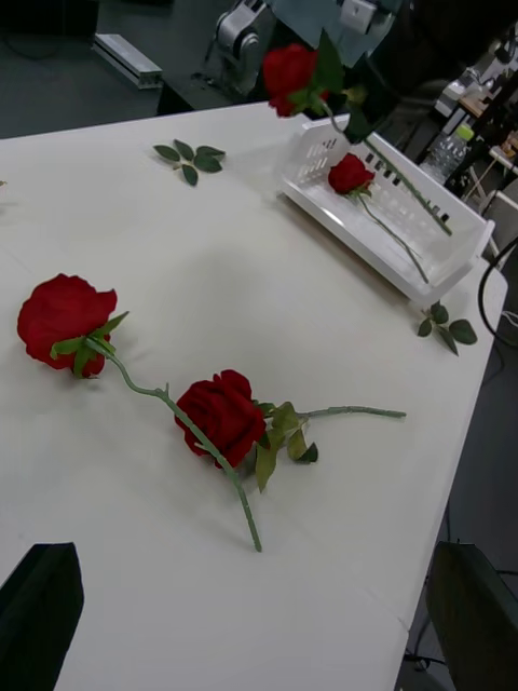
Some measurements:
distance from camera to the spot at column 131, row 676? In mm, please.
287 mm
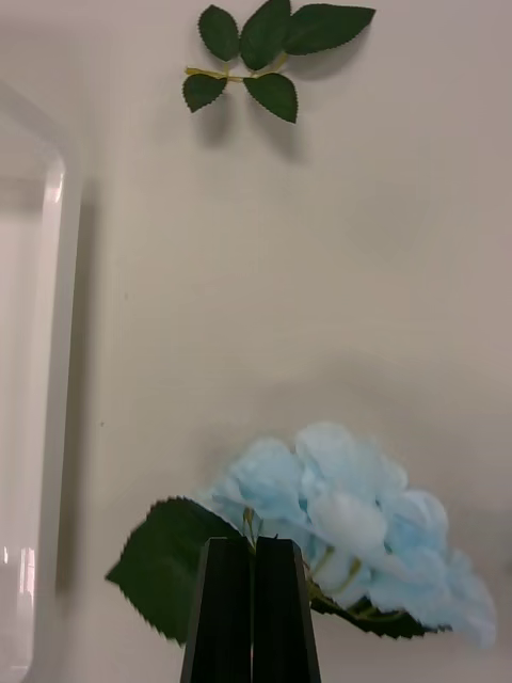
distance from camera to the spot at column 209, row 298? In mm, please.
302 mm
